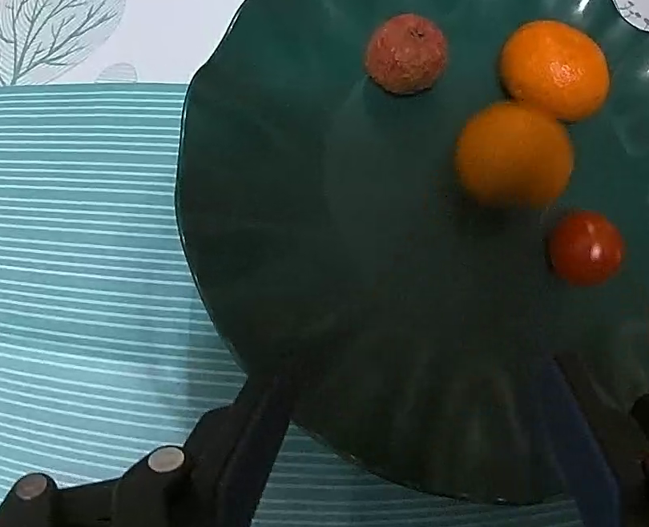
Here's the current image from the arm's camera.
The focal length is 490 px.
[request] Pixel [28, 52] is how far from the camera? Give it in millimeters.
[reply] It's 193 millimeters away.
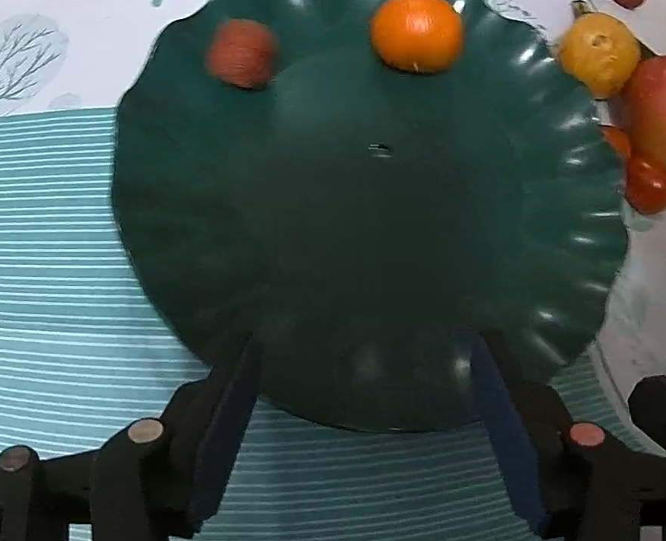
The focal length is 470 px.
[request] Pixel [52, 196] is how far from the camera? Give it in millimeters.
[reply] It's 190 millimeters away.
